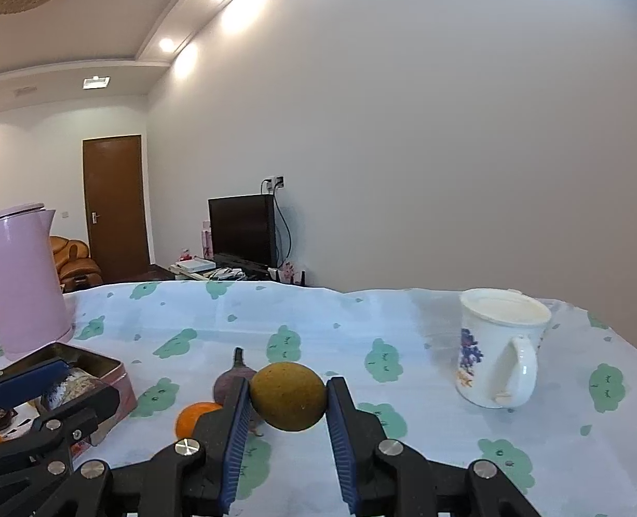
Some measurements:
Question: Estimate depth: the point at (x=191, y=118).
[A] 2.70 meters [B] 1.42 meters
Answer: A

Question: Compute the depth of the point at (x=492, y=438) in camera coordinates.
[A] 1.02 meters [B] 0.21 meters [C] 0.47 meters [D] 0.10 meters
Answer: B

Question: Find the distance between the point at (x=153, y=443) and the point at (x=282, y=138).
[A] 1.29 meters [B] 1.87 meters
Answer: B

Question: Determine whether the point at (x=102, y=140) is positioned farther from the camera than the point at (x=133, y=493).
[A] No [B] Yes
Answer: B

Question: How far does the camera sit from the point at (x=282, y=138)?
[A] 8.29 meters [B] 0.87 meters [C] 3.91 meters [D] 1.85 meters
Answer: D

